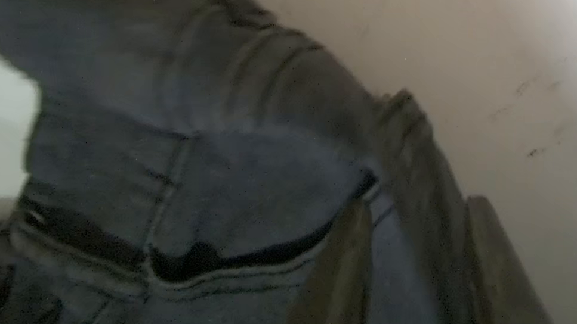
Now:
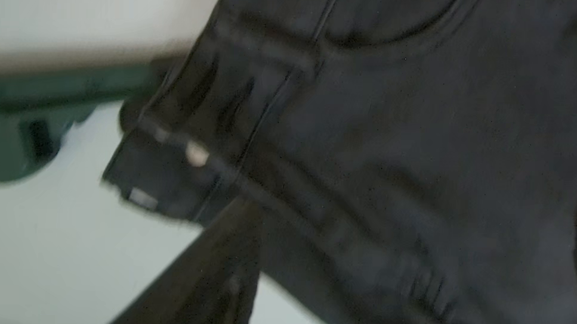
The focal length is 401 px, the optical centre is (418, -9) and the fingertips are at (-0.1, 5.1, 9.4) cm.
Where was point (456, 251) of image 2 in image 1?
out of view
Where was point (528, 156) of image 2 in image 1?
out of view
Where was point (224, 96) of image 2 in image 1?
out of view
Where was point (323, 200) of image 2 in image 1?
out of view
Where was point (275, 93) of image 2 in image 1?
[93, 319]
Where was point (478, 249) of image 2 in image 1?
out of view
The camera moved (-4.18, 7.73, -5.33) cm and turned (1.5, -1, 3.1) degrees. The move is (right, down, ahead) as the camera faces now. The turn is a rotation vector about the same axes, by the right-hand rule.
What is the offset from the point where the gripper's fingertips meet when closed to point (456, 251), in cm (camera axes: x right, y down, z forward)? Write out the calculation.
Same point in image 1: out of view, so can't triangulate
Depth by eye ~ 22.3 cm
Right of the camera ~ 2.1 cm
Down from the camera ~ 13.5 cm
Offset = (right, down, depth) - fingertips = (2.1, 13.5, 22.3) - (-0.1, 5.1, 9.4) = (2.2, 8.4, 12.9) cm
Would the fingertips close on that exact spot? no
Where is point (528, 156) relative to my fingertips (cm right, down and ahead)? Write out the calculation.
Same point in image 1: out of view, so can't triangulate
Depth by eye ~ 21.8 cm
Right of the camera ~ 6.0 cm
Down from the camera ~ 8.4 cm
Offset = (right, down, depth) - fingertips = (6.0, 8.4, 21.8) - (-0.1, 5.1, 9.4) = (6.1, 3.3, 12.4) cm
Would the fingertips close on that exact spot? no
